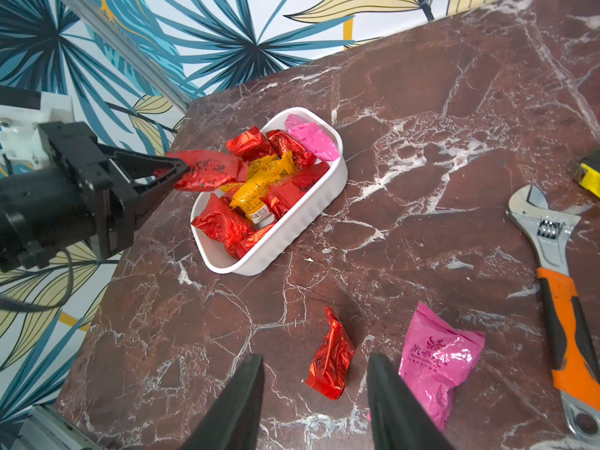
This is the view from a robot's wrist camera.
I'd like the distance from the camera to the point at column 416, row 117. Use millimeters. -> 363 mm
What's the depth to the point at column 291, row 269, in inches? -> 14.3 in
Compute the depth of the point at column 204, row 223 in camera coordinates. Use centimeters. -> 37.9 cm
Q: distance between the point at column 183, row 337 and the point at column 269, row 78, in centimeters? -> 52.6 cm
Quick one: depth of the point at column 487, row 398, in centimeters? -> 21.8 cm
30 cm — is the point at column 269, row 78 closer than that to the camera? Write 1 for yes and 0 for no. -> 0
